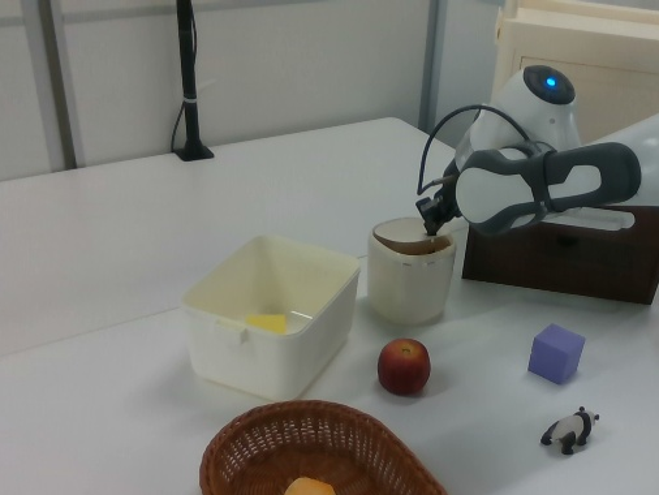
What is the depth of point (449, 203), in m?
1.153
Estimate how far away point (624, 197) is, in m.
0.797
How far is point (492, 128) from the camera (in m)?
0.994
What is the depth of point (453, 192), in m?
1.114
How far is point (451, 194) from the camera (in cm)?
112.1
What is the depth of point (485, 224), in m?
0.934
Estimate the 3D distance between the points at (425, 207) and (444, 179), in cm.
5.2
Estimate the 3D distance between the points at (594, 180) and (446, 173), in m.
0.351
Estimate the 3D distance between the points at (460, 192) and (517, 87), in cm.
14.3
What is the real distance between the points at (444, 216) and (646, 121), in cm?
43.4
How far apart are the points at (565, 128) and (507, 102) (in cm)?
7.8
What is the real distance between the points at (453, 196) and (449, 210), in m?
0.047
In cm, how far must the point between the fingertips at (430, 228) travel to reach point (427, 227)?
2.2
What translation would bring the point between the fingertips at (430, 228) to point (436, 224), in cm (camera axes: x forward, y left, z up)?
-3.1, -0.9, 0.3
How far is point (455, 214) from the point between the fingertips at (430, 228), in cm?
7.0
